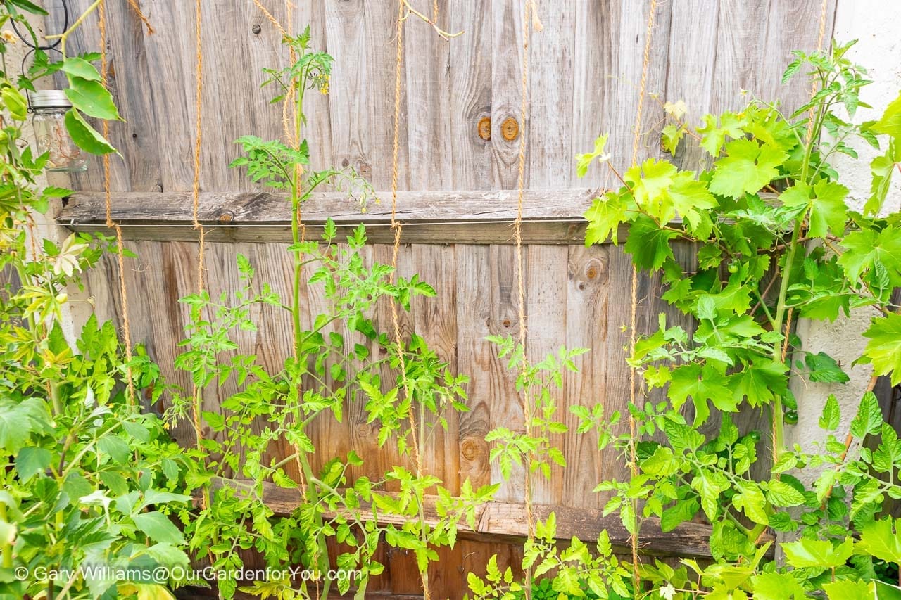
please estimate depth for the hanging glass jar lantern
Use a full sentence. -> Along the camera's viewing axis, the hanging glass jar lantern is 4.8 feet out.
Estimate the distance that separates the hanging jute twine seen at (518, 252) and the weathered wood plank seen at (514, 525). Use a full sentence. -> Measured point to point, the hanging jute twine seen at (518, 252) and the weathered wood plank seen at (514, 525) are 2.2 feet apart.
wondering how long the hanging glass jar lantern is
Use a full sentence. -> Tip to tip, the hanging glass jar lantern measures about 0.6 feet.
